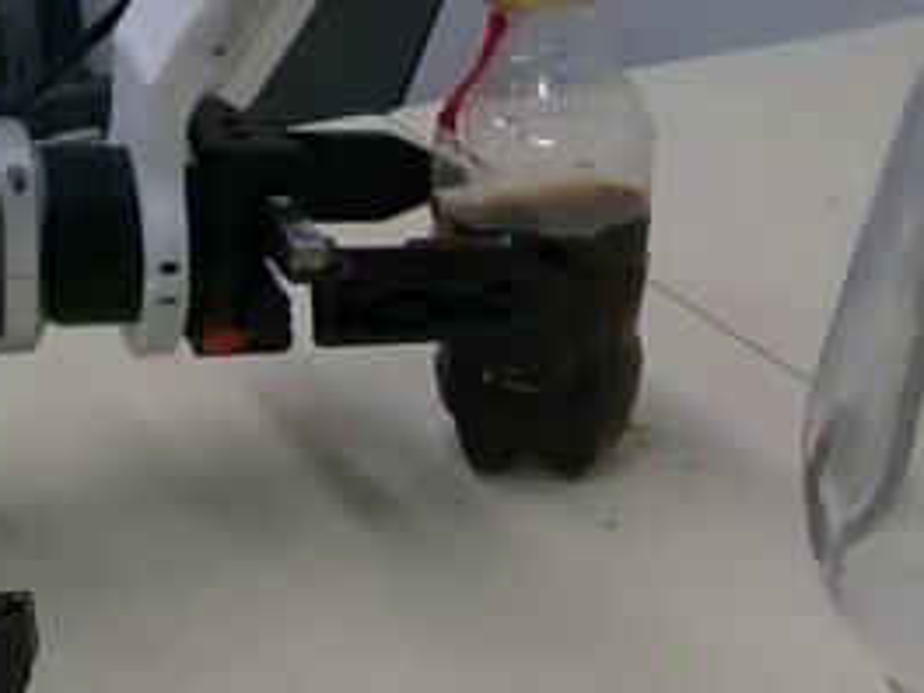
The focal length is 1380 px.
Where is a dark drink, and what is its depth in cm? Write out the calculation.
Position in the image: (537, 390)
Edges: (540, 180), (540, 463)
Apparent size = 463 - 180 = 283 px
Real size: about 8.1 cm
Distance = focal length * real size / apparent size = 1380 * 8.1 / 283 = 39.5 cm
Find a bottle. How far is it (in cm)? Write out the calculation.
Position in the image: (547, 127)
Edges: (435, 204), (649, 204)
Apparent size = 649 - 435 = 214 px
Real size: about 5.8 cm
Distance = focal length * real size / apparent size = 1380 * 5.8 / 214 = 37.4 cm
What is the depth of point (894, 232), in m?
0.166
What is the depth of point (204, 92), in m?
0.338
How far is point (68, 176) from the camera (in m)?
0.345
